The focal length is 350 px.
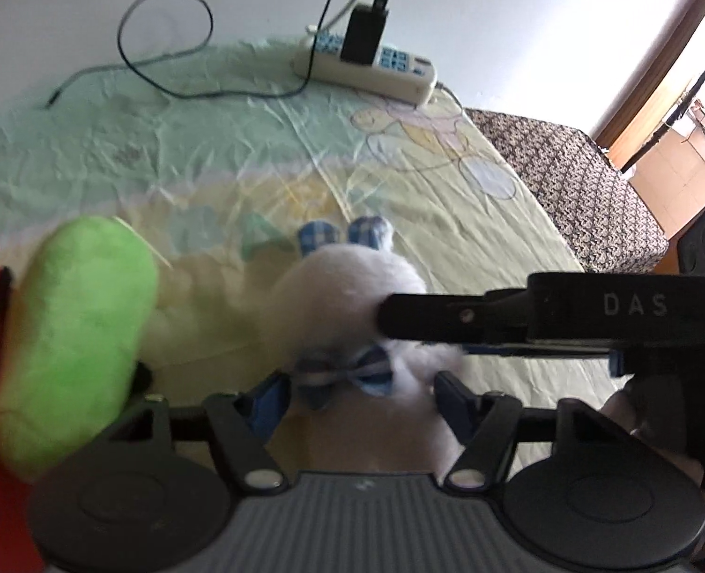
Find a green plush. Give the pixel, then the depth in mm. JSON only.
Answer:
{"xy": [75, 347], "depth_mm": 100}

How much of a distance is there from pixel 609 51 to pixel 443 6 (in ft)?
1.931

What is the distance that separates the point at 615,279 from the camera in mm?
75

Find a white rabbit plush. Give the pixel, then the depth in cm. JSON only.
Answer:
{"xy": [347, 291], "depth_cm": 12.9}

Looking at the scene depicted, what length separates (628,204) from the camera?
705 mm

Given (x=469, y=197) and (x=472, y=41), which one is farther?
(x=472, y=41)

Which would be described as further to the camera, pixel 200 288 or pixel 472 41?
pixel 472 41

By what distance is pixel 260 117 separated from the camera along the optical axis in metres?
0.294

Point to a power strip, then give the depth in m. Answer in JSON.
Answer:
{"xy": [364, 77], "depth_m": 0.339}

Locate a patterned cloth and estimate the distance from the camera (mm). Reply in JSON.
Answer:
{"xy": [590, 192], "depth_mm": 652}

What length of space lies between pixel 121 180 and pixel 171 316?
13.7cm

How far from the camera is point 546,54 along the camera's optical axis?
22.48 inches

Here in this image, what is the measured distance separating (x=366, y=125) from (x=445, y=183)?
0.327 feet

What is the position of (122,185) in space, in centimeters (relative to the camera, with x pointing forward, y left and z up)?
(22.2, 18.3, 8.0)

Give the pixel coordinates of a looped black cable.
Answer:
(169,42)

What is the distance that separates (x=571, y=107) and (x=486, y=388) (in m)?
0.986

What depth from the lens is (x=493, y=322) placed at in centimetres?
10.8

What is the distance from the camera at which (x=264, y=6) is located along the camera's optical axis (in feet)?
1.148

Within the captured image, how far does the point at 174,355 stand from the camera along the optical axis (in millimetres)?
172

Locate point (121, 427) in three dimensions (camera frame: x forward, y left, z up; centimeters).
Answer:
(7.0, 6.1, -3.6)

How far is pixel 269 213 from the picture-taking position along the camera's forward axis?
0.237 meters

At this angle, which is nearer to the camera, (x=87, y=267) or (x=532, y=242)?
(x=87, y=267)
